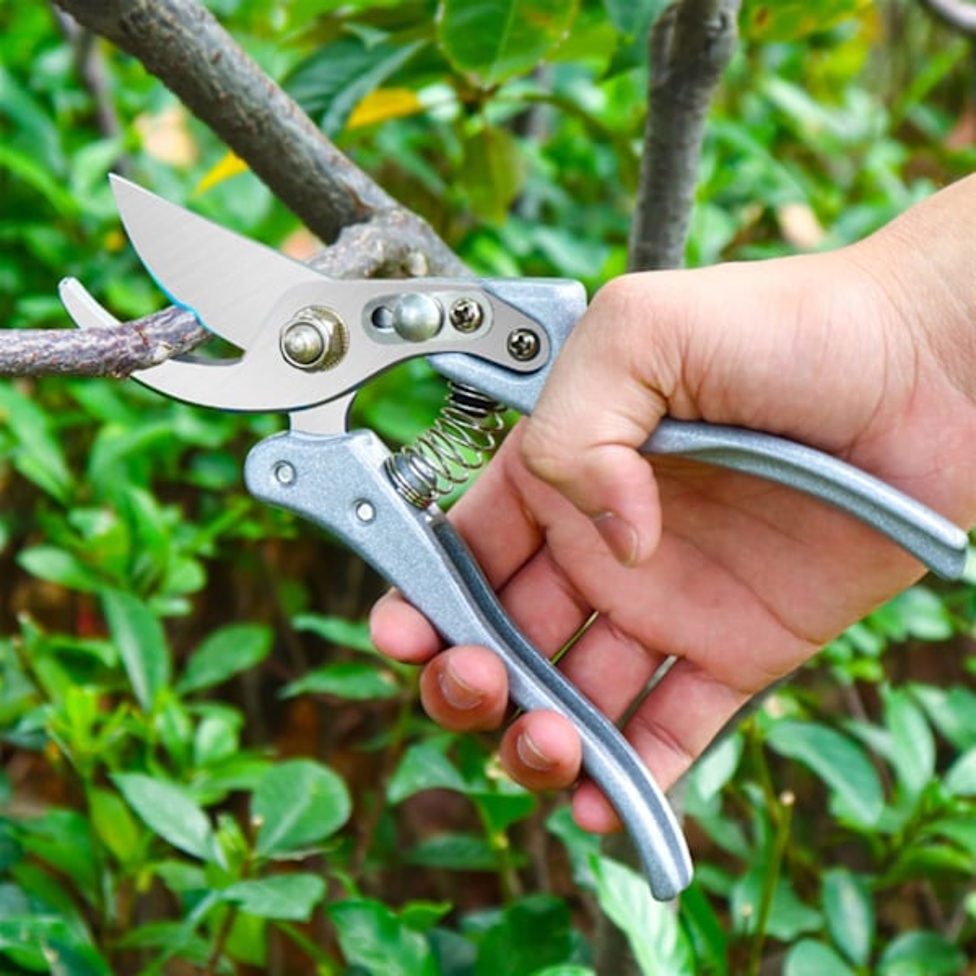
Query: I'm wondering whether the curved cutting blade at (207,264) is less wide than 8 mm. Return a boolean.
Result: False
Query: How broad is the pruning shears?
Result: 70 mm.
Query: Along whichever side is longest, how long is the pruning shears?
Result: 201 mm.
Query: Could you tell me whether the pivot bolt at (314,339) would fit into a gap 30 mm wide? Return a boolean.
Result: True
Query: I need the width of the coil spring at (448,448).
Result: 14 mm.
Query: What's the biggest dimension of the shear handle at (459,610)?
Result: 130 mm.
